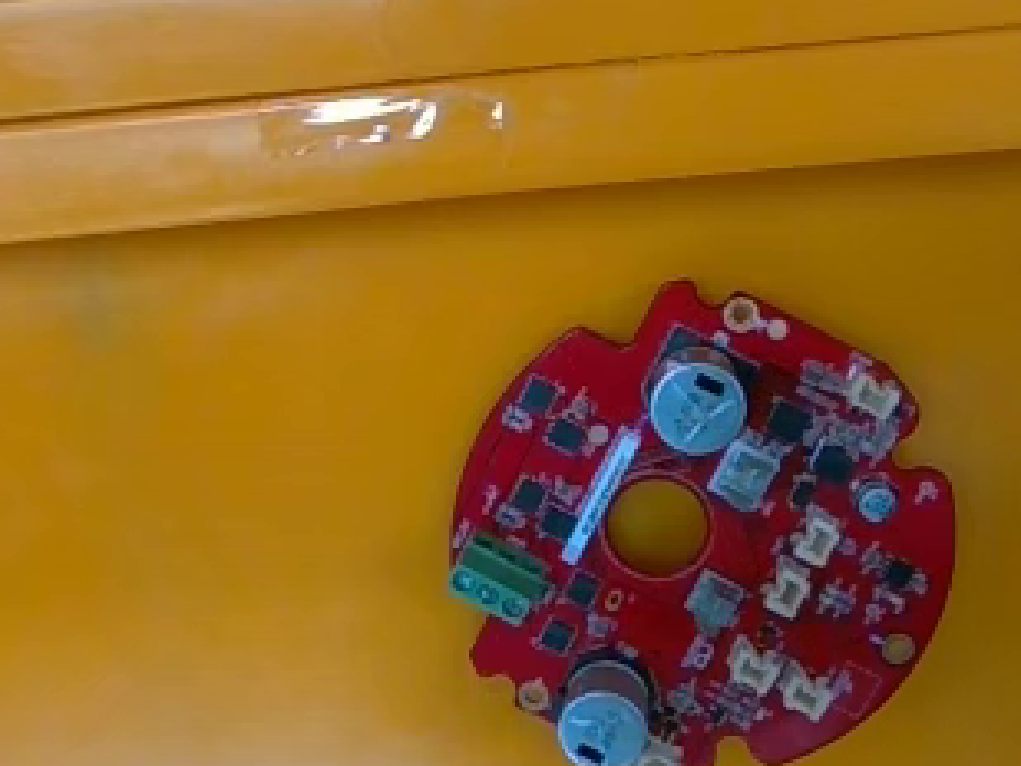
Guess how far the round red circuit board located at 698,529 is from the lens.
~0.247 m.
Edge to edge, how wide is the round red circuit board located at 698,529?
~0.093 m.
